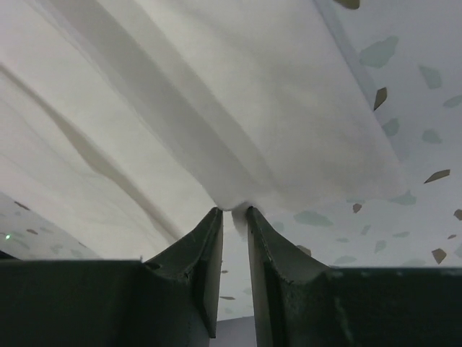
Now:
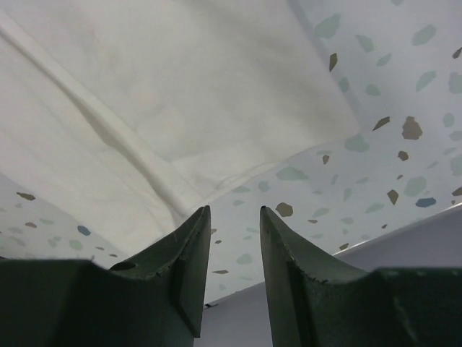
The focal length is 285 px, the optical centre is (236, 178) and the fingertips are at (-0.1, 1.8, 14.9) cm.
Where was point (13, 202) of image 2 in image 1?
[12, 210]
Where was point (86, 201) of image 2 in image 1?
[82, 219]
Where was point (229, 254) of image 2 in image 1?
[236, 284]
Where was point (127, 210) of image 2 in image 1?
[124, 233]
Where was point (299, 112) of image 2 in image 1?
[328, 154]
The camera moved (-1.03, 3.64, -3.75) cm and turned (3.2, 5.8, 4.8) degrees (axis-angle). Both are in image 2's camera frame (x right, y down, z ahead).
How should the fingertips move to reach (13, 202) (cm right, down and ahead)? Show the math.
Same point in image 1: (12, 210)
Lens distortion: small
Corrected for the turn = (12, 210) rotated by (-3.2, -5.8, -4.8) degrees = (-37, 252)
Disparity in x = -37 - 13 = -50 px
Pixels from centre = -37 - 236 = -273 px
Depth = (focal length · move right - pixels from centre · move ahead) / disparity = (285 · (-1.03) - (-273) · (-3.75)) / (-50) = (-293.55 - 1023.75) / (-50) = -1317.3 / (-50) = 26.3 cm
Right of the camera ≈ -21.0 cm
Down from the camera ≈ 2.3 cm
From the fingertips = (right, down, depth) - fingertips = (-21.0, 2.3, 26.3) - (-0.1, 1.8, 14.9) = (-20.9, 0.5, 11.4) cm
Between the fingers? no
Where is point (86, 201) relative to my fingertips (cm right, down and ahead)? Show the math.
Same point in image 1: (82, 219)
Lens distortion: small
Corrected for the turn = (82, 219) rotated by (-3.2, -5.8, -4.8) degrees = (45, 254)
Disparity in y = 254 - 201 = 53 px
Pixels from centre = 254 - 178 = 76 px
Depth = (focal length · move down - pixels from centre · move ahead) / disparity = (285 · 3.64 - 76 · (-3.75)) / 53 = (1037.4 - (-285)) / 53 = 1322.4 / 53 = 25.0 cm
Right of the camera = (x - centre x) · depth / focal length = (86 - 236) · 25.0 / 285 = -13.2 cm
Down from the camera = (y - centre y) · depth / focal length = (201 - 178) · 25.0 / 285 = 2.0 cm
From the fingertips = (right, down, depth) - fingertips = (-13.2, 2.0, 25.0) - (-0.1, 1.8, 14.9) = (-13.1, 0.2, 10.1) cm
Between the fingers? no
